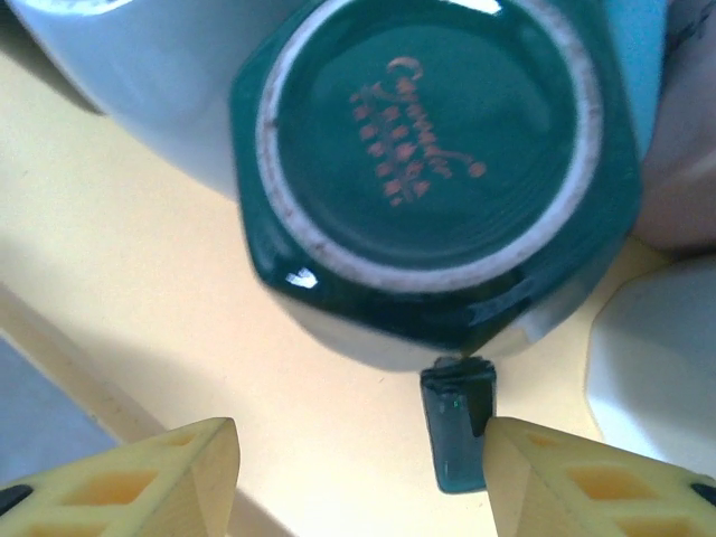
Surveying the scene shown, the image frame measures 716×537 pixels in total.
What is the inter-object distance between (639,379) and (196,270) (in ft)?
0.532

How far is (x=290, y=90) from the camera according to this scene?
2.50 inches

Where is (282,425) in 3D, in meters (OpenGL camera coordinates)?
(-0.030, -0.060, -0.174)

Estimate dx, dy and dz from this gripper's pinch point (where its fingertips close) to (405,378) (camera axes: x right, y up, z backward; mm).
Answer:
(17, -5, -74)

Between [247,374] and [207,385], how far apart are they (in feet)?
0.060

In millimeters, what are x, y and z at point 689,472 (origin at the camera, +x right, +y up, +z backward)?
(51, -31, -67)

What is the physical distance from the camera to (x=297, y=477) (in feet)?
0.562

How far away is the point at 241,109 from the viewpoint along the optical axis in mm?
66

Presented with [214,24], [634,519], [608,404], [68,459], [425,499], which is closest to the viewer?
[634,519]

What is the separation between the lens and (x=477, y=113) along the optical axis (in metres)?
0.061

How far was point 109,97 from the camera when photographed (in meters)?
0.103

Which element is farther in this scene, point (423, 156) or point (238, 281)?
point (238, 281)

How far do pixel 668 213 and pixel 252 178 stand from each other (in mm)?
125

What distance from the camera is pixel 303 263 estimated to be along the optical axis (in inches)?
2.40

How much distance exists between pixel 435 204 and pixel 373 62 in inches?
0.90

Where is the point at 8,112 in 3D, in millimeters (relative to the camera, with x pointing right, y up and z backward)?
(-164, 75, -204)

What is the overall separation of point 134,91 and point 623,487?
0.400ft

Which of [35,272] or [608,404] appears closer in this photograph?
[608,404]

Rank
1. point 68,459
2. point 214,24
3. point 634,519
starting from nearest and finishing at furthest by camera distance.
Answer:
point 634,519 < point 214,24 < point 68,459

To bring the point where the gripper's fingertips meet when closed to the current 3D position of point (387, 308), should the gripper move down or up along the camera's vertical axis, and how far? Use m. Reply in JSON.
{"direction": "up", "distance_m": 0.031}

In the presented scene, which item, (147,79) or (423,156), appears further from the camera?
(147,79)

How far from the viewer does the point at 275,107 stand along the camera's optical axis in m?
0.063

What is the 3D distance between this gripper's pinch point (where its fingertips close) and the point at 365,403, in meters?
0.078

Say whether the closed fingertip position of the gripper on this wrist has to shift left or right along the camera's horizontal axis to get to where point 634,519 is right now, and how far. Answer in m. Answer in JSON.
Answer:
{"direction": "right", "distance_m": 0.036}

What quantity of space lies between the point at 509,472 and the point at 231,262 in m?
0.137

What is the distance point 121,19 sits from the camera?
8.2 centimetres

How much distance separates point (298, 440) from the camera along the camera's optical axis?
6.79 inches
